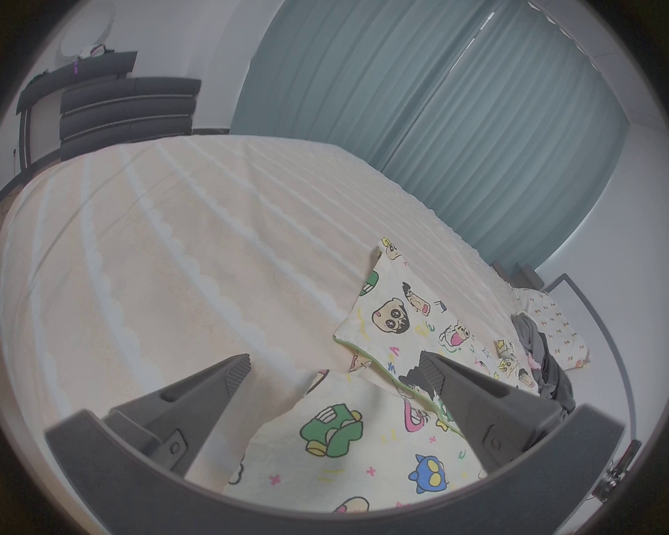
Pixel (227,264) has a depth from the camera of 6 inches.
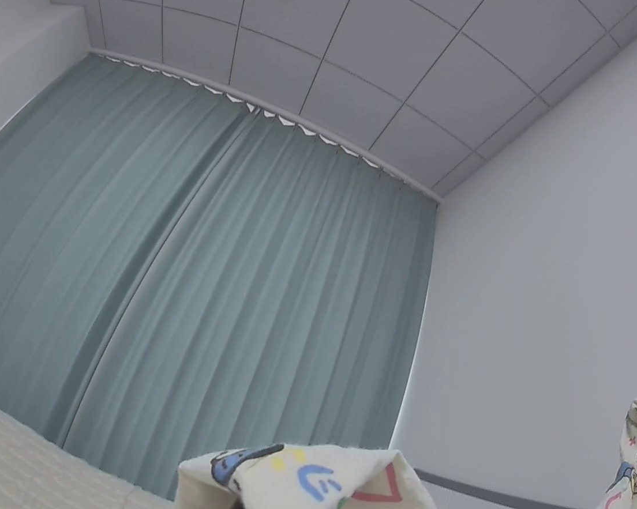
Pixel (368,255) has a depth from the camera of 80 inches.
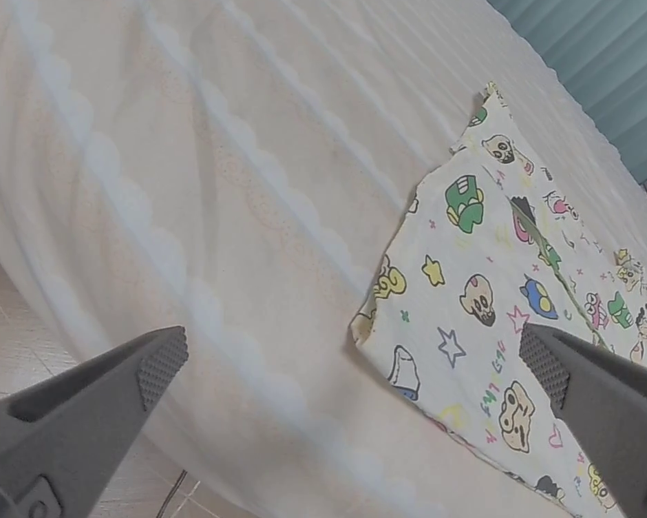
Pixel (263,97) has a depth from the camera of 9 inches.
